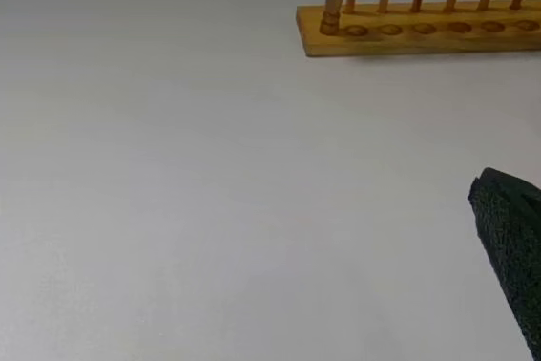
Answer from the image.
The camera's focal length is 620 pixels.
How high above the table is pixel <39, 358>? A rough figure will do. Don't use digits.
Zero millimetres
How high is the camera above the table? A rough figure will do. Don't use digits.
Two hundred eighty-nine millimetres
